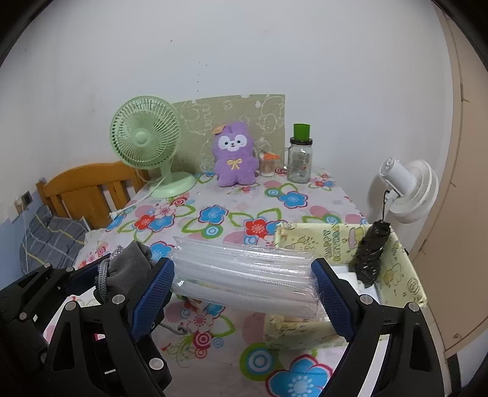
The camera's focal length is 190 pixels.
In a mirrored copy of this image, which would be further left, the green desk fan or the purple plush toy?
the purple plush toy

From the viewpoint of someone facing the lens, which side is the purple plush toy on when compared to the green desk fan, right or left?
left

